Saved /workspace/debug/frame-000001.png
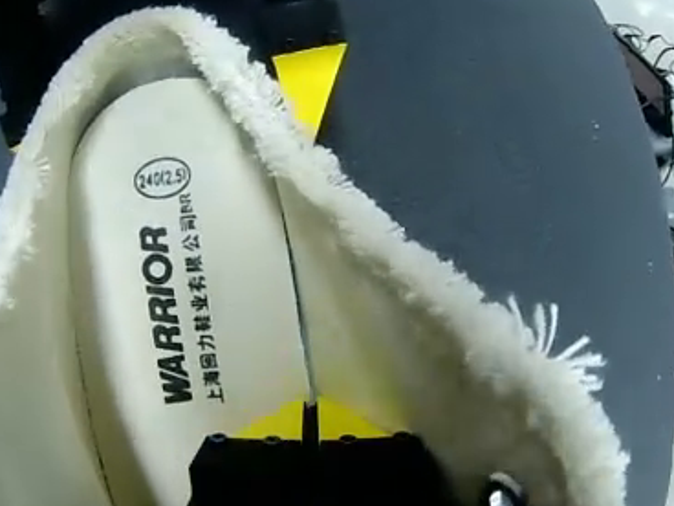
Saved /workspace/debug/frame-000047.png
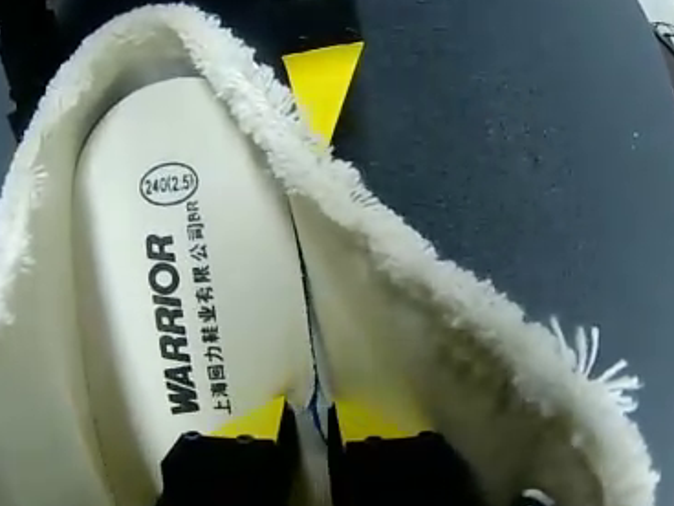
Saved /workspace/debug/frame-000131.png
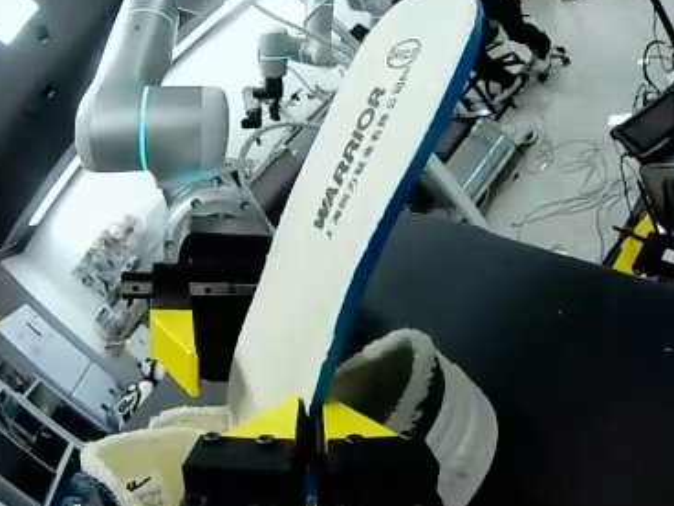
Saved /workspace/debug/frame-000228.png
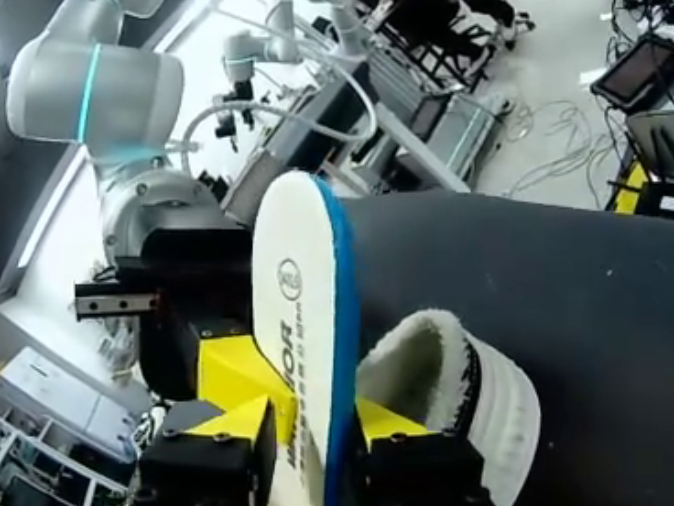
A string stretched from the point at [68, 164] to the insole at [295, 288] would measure 487 centimeters.
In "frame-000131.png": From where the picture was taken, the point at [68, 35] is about 278 centimeters away.
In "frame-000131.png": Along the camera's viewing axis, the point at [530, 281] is 19 centimeters out.
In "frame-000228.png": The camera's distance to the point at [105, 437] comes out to 311 centimeters.
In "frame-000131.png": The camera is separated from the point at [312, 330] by 12 centimeters.
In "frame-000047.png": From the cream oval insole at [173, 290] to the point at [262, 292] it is 2 centimeters.
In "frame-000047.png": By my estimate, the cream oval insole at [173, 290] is 9 centimeters from the camera.
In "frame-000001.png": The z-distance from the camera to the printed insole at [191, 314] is 10 centimeters.
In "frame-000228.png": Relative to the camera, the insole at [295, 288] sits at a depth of 11 centimeters.
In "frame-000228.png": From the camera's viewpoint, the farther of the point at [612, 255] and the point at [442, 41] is the point at [442, 41].
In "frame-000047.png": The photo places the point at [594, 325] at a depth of 13 centimeters.
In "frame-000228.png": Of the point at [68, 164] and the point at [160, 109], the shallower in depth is the point at [160, 109].
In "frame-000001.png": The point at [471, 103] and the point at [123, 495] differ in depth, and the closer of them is the point at [123, 495].
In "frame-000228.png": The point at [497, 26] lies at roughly 210 centimeters from the camera.
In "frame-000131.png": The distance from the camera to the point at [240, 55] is 410 centimeters.
